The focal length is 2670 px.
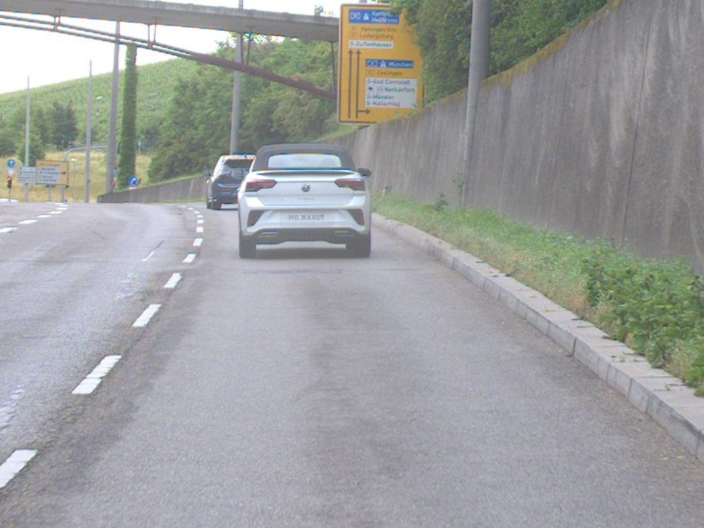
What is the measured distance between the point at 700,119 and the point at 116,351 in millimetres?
7843

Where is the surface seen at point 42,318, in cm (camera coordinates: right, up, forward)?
(-275, -47, 2387)

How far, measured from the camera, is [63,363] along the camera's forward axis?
62.4 ft

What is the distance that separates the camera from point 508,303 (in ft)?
85.8

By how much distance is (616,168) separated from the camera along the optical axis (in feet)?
105

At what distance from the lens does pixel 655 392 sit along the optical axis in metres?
15.7

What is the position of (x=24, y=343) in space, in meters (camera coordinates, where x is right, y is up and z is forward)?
(-2.51, -0.60, 20.64)

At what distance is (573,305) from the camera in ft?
76.5

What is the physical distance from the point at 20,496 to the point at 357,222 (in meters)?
22.8

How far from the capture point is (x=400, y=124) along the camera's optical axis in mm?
76035

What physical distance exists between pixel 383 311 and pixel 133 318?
2.46 m

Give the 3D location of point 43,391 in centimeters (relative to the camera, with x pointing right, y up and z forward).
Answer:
(-195, -80, 1701)

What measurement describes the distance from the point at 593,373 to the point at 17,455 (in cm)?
573

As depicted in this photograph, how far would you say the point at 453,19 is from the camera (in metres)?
67.4

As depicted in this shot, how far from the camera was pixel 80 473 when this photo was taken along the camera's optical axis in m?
12.8

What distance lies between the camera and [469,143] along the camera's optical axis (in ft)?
180
